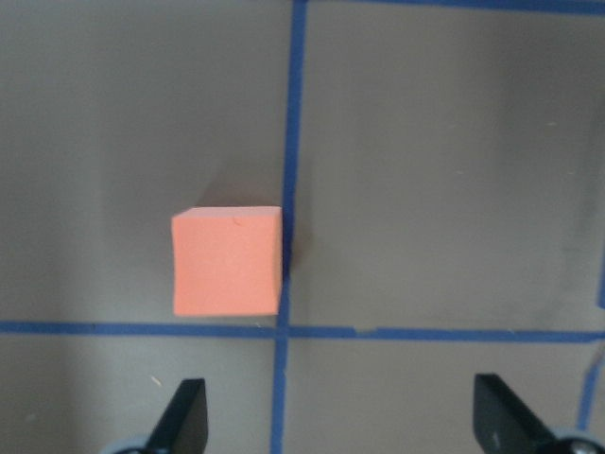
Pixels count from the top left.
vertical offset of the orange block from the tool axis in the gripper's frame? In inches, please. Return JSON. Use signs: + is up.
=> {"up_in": 1.5}
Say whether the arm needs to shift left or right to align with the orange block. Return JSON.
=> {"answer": "left"}
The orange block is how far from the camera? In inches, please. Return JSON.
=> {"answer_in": 10.0}
